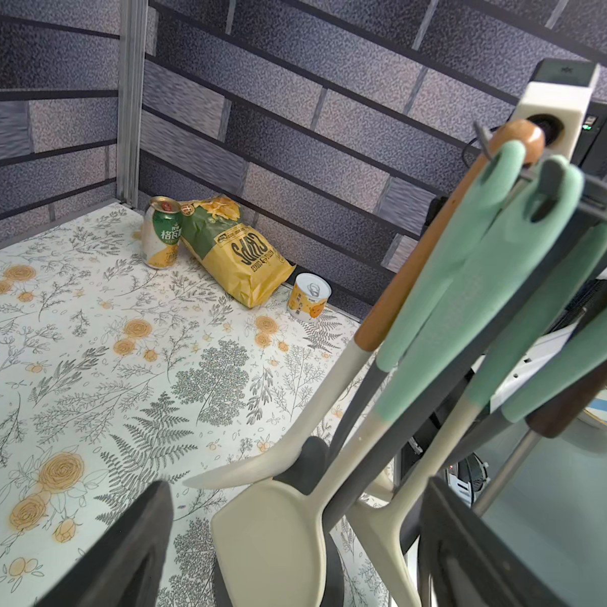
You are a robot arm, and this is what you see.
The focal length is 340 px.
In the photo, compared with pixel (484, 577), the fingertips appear higher.
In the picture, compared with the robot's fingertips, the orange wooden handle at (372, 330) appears higher.
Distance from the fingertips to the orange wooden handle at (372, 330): 4 inches.
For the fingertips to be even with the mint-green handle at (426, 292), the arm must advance 3 inches.
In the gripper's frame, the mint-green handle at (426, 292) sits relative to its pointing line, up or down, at 1 inch up.
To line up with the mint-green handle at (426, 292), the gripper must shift right.
